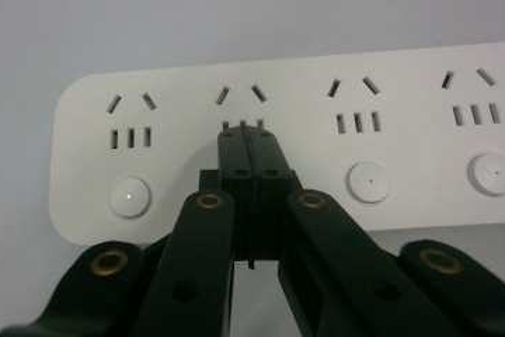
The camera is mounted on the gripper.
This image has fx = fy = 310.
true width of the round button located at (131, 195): 1.4 centimetres
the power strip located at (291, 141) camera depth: 11.1 centimetres
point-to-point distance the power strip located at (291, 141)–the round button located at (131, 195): 6.1 centimetres
